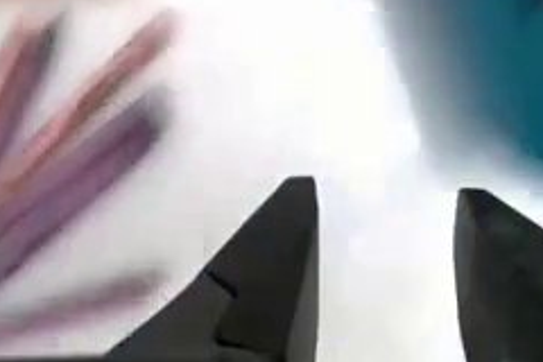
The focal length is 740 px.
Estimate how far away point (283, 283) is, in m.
0.072
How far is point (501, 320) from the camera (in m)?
0.083
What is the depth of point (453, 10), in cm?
27.9
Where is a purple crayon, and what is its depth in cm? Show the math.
Location: (23, 225)
Opposite edges: (41, 168), (79, 211)
Apparent size = √((79 - 41)² + (211 - 168)²) = 57 px
Physical size ≈ 2.1 cm
Depth = focal length × physical size / apparent size = 740 × 2.1 / 57 = 27.3 cm
